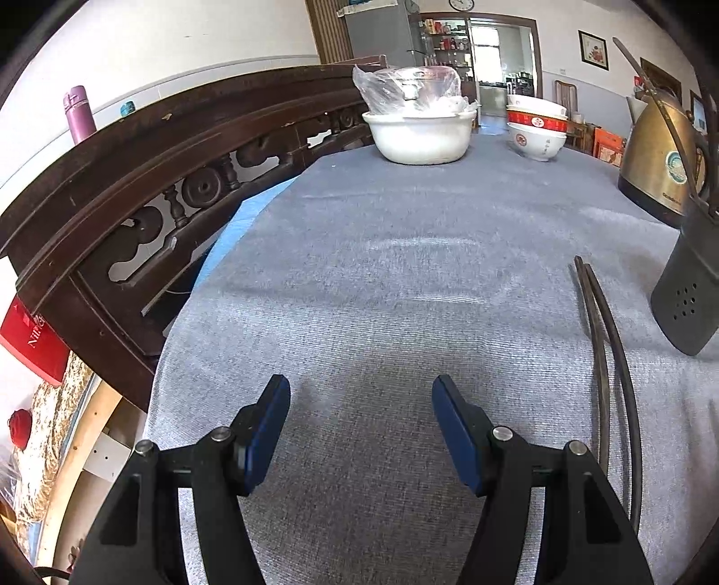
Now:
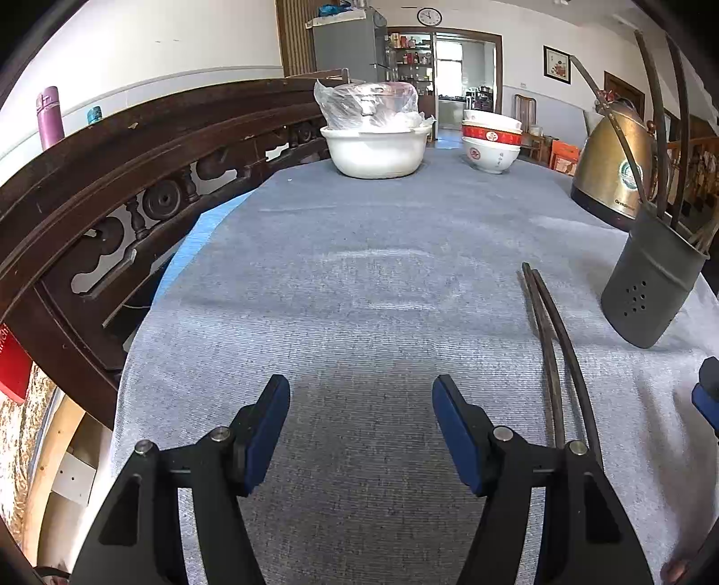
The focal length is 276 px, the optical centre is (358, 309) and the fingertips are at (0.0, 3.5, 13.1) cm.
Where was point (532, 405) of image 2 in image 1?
[580, 411]
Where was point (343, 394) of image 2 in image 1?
[387, 391]
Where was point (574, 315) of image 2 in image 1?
[625, 315]
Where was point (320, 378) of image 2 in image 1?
[364, 373]
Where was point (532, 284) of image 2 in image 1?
[585, 280]
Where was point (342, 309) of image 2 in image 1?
[389, 300]
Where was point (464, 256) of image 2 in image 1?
[515, 247]
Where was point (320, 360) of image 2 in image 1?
[365, 353]
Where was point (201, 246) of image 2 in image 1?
[243, 233]
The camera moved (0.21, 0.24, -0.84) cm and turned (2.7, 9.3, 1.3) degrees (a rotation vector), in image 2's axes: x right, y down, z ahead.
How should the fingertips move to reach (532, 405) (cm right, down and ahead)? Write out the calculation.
Same point in image 1: (580, 411)
Lens distortion: too large to triangulate
Depth by eye ~ 12.3 cm
Right of the camera ~ 9.6 cm
Down from the camera ~ 5.3 cm
Offset = (right, down, depth) - fingertips = (9.6, 5.3, 12.3) - (0.0, 3.5, 13.1) = (9.6, 1.8, -0.8) cm
Between the fingers? no
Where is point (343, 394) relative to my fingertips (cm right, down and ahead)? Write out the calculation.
Same point in image 1: (387, 391)
Lens distortion: small
With the camera's turn undone = (387, 391) rotated by (-2.7, -9.3, -1.3) degrees = (344, 405)
Shift in y = 405 - 394 = 11 px
Pixels from centre = 405 - 309 = 96 px
Depth = (focal length * move down - pixels from centre * move ahead) / shift = (276 * 0.24 - 96 * (-0.84)) / 11 = (66.24 - (-80.64)) / 11 = 146.88 / 11 = 13.4 cm
Right of the camera ~ -0.7 cm
Down from the camera ~ 4.3 cm
Offset = (right, down, depth) - fingertips = (-0.7, 4.3, 13.4) - (0.0, 3.5, 13.1) = (-0.7, 0.8, 0.3) cm
Between the fingers? yes
